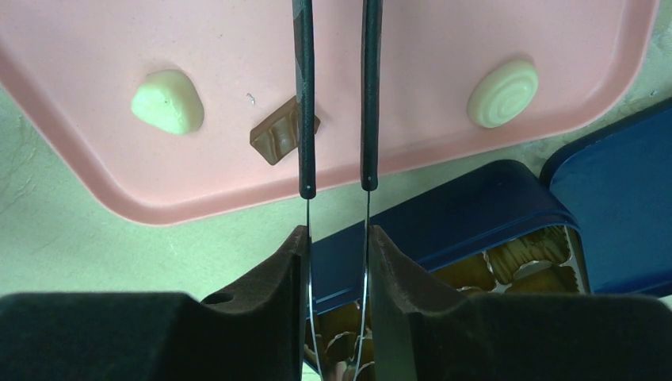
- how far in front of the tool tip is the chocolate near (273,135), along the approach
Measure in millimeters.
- Roughly 55 millimeters.
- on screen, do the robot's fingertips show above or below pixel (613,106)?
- The robot's fingertips appear below pixel (613,106) in the photo.
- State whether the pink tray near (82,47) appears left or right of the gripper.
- Should be left.
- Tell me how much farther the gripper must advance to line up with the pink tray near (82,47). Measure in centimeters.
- That'd be 8 centimeters.
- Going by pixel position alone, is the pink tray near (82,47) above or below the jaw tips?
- In the 2D image, the pink tray near (82,47) is above the jaw tips.
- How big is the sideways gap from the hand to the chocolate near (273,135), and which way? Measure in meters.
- From here, 0.03 meters left.
